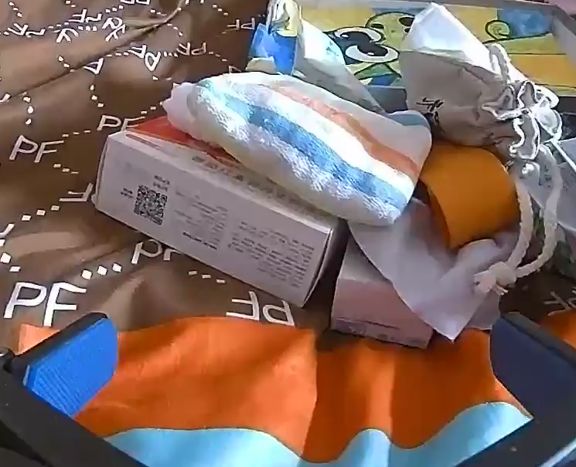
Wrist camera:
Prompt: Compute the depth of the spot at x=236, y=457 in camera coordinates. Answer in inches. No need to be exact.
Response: 7 in.

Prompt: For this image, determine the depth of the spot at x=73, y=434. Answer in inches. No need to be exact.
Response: 3 in.

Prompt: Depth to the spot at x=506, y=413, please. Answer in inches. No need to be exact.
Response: 8 in.

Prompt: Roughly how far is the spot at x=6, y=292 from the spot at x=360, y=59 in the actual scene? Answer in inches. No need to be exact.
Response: 18 in.

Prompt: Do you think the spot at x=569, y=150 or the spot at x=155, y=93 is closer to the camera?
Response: The spot at x=569, y=150.

